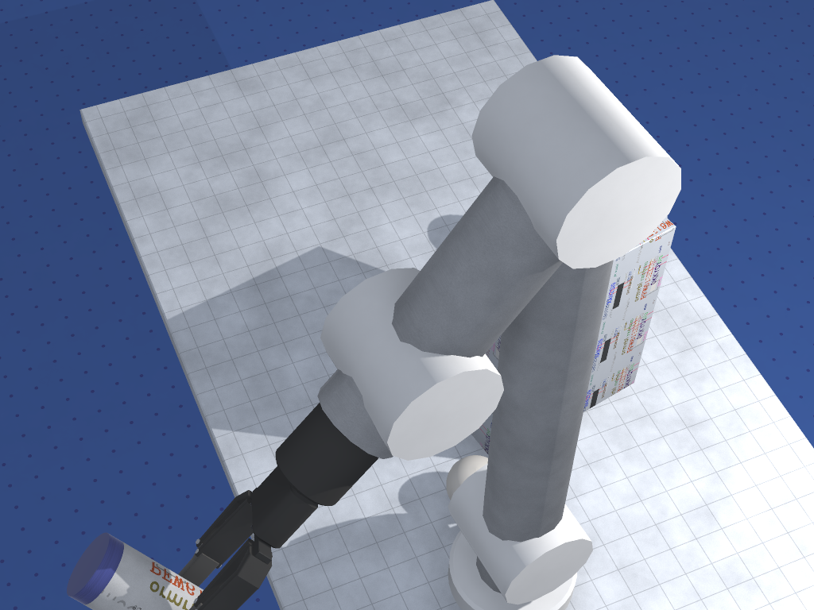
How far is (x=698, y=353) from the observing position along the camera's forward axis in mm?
1735

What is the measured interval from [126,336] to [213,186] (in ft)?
2.689

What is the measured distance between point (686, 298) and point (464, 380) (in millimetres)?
788

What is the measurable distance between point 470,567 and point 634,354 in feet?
1.095

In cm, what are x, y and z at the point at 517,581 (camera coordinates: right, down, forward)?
(11.1, 27.8, 139.2)

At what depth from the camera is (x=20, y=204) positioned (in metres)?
2.833

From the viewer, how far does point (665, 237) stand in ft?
4.856

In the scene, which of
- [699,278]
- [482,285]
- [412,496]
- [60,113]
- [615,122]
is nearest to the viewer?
[615,122]

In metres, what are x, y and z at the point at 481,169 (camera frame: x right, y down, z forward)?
(0.103, -0.188, 1.923)

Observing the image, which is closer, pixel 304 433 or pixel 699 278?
pixel 304 433

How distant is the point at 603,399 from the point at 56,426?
1201 mm

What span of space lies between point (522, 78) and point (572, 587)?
2.276 feet

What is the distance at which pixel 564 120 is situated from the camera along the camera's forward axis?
967 millimetres

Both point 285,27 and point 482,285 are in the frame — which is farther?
point 285,27

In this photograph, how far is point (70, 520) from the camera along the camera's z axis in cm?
238.6

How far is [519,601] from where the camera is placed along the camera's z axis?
4.717 ft

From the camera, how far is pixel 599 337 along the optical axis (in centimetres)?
155.5

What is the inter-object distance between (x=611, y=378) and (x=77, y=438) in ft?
3.907

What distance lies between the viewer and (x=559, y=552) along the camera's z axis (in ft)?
4.573

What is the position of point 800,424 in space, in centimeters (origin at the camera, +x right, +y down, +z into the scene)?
(72.2, 22.0, 254.7)

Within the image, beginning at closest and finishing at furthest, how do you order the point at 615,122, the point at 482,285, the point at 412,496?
the point at 615,122 → the point at 482,285 → the point at 412,496

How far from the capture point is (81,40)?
10.321 ft

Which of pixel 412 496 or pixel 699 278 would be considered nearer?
pixel 412 496
